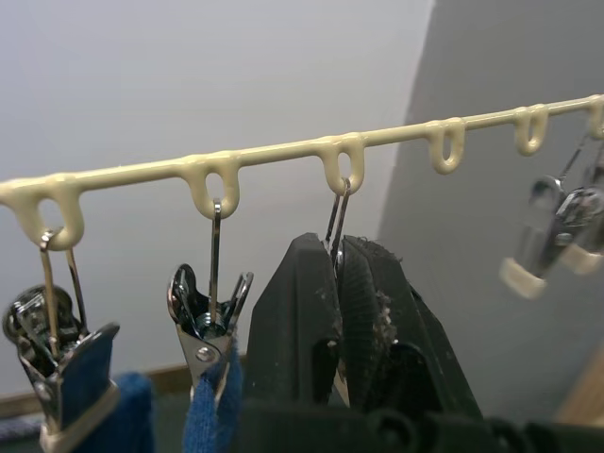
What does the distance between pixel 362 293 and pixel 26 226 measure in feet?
0.32

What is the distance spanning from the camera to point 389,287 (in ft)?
0.24

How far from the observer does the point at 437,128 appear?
131 mm

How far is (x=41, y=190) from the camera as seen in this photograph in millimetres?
100

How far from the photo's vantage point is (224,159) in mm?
110

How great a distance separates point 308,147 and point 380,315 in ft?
0.22

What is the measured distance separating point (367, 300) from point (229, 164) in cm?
6.1

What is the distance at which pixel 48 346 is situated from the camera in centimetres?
14.4

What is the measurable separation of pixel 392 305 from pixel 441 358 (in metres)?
0.01

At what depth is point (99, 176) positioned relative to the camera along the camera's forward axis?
0.351 feet

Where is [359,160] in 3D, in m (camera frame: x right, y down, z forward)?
(0.019, -0.023, 0.121)

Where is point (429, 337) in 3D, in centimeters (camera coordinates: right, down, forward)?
(2.3, 1.9, 6.7)

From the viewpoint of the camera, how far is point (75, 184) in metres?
0.10

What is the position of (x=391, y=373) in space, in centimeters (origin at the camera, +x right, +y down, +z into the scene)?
(1.6, 2.6, 6.7)

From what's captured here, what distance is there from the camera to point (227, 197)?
0.12 meters

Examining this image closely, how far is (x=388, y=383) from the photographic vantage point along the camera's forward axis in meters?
0.07
